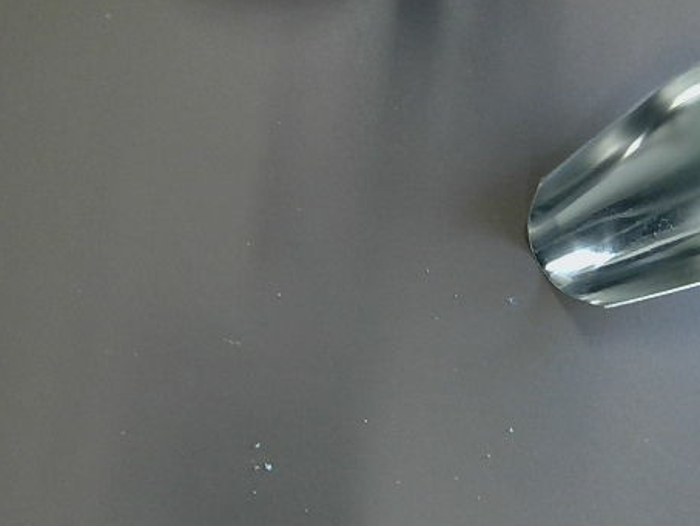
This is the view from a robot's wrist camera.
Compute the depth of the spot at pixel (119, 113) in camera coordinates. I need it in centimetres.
about 37.2 cm
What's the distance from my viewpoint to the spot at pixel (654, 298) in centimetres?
about 34.7 cm
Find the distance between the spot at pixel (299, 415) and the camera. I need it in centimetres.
about 34.7 cm
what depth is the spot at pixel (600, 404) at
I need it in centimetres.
about 34.1 cm
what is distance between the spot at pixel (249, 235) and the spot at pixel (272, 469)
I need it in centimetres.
about 11.5 cm
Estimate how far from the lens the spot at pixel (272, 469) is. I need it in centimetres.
about 34.5 cm
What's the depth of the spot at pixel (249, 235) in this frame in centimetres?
about 36.1 cm
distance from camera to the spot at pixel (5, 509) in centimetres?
about 34.7 cm
